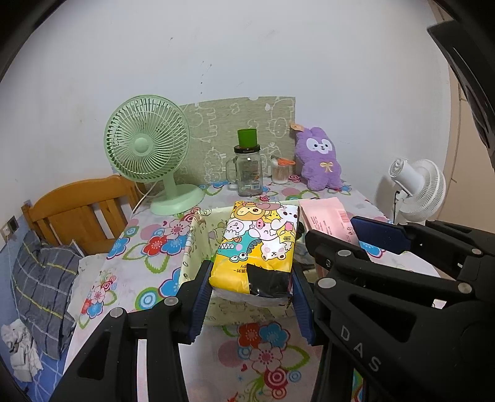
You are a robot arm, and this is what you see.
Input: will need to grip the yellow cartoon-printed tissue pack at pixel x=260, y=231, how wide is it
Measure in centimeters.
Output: Around 4.5 cm
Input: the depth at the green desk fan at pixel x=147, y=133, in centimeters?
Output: Around 33.5 cm
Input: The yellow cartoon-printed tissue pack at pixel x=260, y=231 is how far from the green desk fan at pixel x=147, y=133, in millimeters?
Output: Around 360 mm
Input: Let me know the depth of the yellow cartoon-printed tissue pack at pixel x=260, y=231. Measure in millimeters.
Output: Around 123 mm
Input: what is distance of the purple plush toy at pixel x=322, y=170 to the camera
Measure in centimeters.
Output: Around 52.7 cm
